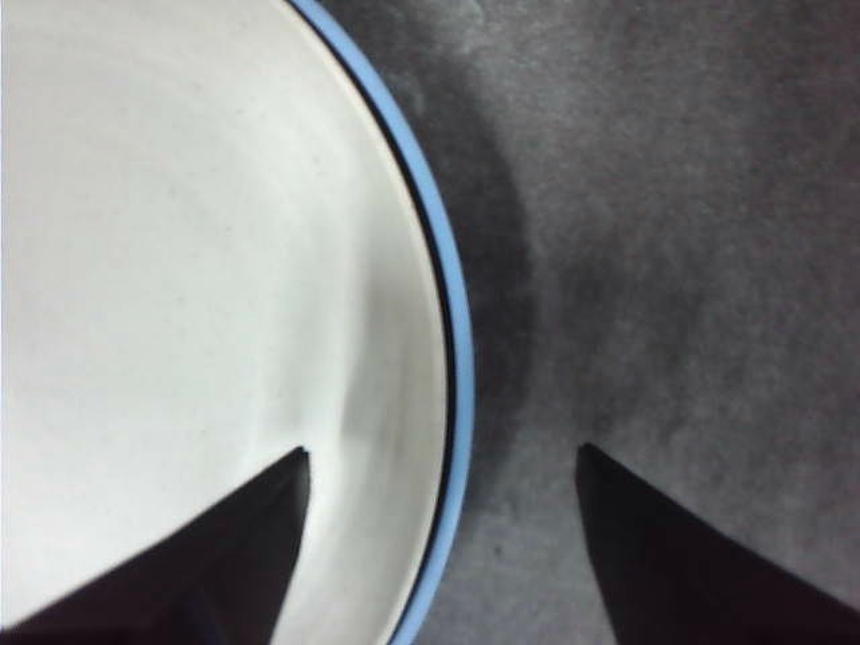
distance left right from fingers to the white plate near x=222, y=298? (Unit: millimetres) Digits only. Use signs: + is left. 53
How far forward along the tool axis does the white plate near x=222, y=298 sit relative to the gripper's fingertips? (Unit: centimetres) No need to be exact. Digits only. 3
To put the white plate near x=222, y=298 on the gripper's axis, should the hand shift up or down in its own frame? up
